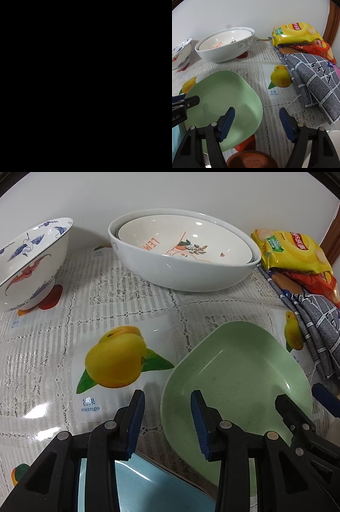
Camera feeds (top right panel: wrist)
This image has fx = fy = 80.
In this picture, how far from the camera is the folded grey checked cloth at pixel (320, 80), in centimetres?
10.7 centimetres
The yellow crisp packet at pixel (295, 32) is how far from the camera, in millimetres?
200 millimetres
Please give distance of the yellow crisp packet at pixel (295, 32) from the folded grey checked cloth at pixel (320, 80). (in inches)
7.5 inches
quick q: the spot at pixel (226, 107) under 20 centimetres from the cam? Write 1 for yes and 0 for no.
1
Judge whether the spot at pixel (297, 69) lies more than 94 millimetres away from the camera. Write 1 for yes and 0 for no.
1
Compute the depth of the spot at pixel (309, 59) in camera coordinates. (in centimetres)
16.9 centimetres
